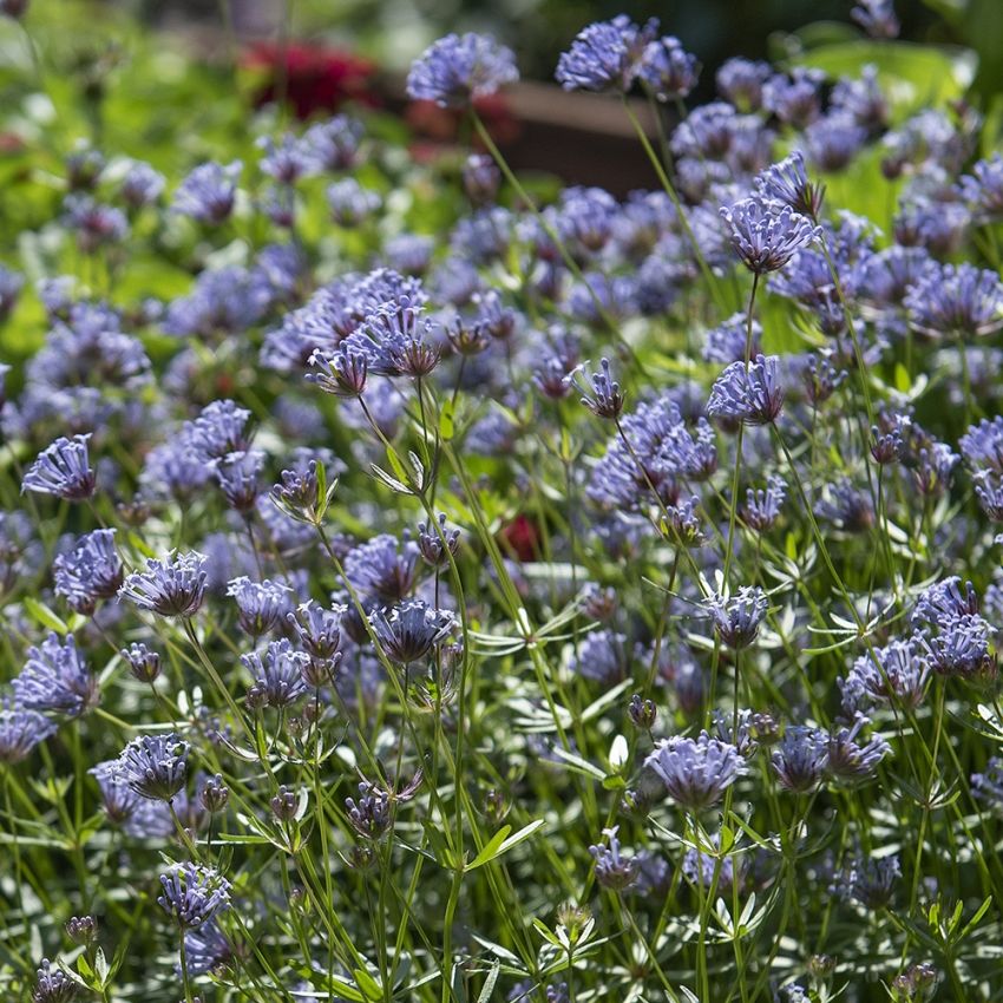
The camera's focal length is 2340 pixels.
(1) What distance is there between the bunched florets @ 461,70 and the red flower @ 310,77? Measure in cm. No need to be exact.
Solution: 44 cm
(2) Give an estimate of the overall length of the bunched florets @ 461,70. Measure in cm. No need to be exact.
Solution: 3 cm
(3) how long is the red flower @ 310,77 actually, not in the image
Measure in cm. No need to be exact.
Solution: 6 cm
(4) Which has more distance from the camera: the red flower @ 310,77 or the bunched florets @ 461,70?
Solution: The red flower
